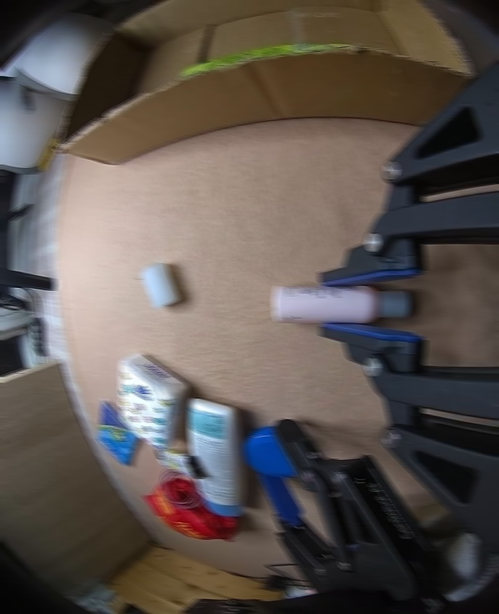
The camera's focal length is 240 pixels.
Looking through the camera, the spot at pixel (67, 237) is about 184 mm away.
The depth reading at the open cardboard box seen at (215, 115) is 107 mm.
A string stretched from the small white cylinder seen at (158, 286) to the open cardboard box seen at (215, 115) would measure 117 mm.
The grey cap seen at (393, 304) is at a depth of 110 mm.
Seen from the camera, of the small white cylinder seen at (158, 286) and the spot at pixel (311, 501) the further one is the spot at pixel (311, 501).
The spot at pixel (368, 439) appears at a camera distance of 142 mm.
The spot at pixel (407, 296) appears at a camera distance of 108 mm.
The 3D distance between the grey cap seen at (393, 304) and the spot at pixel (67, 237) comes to 303 mm.
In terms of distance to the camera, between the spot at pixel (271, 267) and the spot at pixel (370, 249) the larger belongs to the spot at pixel (271, 267).
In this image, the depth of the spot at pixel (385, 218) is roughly 70 mm.
